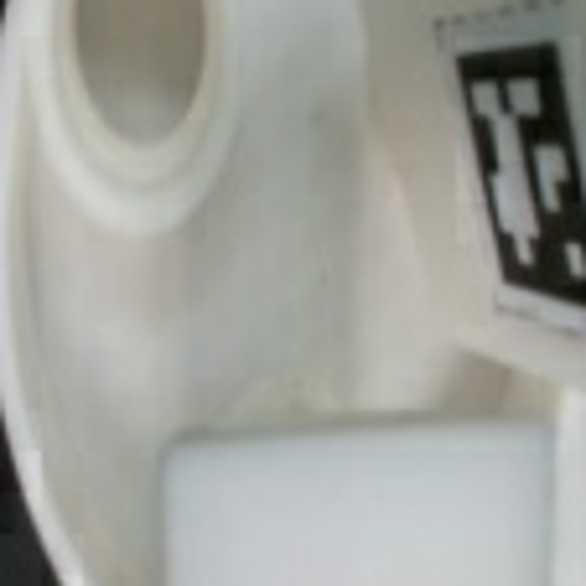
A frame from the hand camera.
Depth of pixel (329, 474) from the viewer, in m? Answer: about 0.075 m
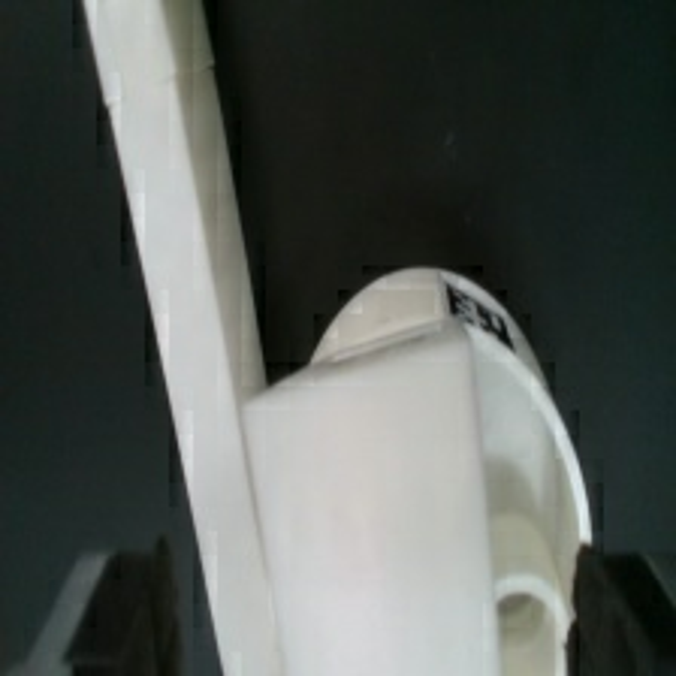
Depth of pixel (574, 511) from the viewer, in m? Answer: about 0.146 m
